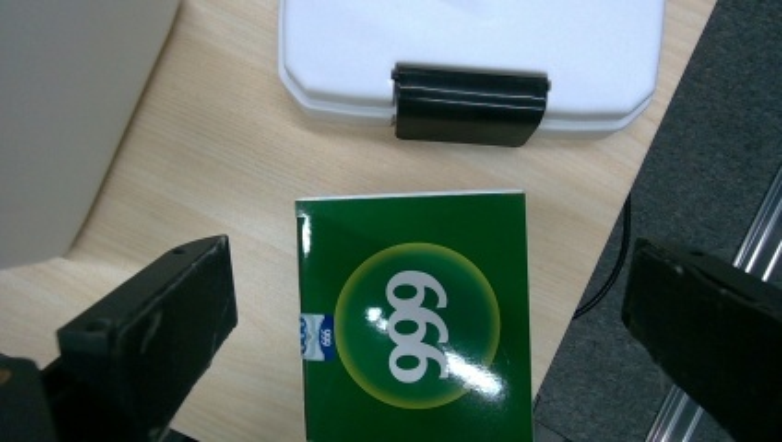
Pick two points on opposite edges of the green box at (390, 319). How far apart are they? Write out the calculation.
Physical span ≈ 7.4 cm
Opposite edges: (302, 323), (528, 314)
Span in pixels = √((528 − 302)² + (323 − 314)²) = 226 px
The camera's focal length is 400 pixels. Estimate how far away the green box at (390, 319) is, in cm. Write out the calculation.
Distance from the camera = focal length × physical span ÷ span in pixels = 400 × 7.4 ÷ 226 = 13.1 cm
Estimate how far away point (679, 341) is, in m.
0.077
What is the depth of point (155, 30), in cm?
18.7
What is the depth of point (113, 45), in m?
0.163
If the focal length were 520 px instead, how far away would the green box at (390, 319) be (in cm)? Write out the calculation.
Distance from the camera = focal length × physical span ÷ span in pixels = 520 × 7.4 ÷ 226 = 17.0 cm
